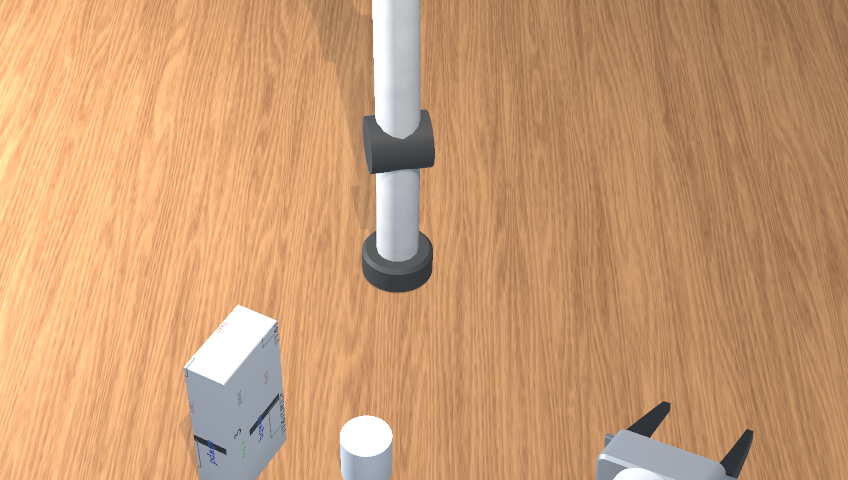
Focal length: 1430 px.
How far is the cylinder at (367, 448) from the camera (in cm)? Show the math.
Real span: about 4.8 cm
Opposite edges: (340, 448), (391, 448)
Span in the image = 391 - 340 = 51 px
Distance = focal length * real span / span in the image = 1430 * 4.8 / 51 = 134.6 cm
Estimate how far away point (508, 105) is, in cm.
179.4
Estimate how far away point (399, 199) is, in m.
1.475
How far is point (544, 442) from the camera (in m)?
1.407
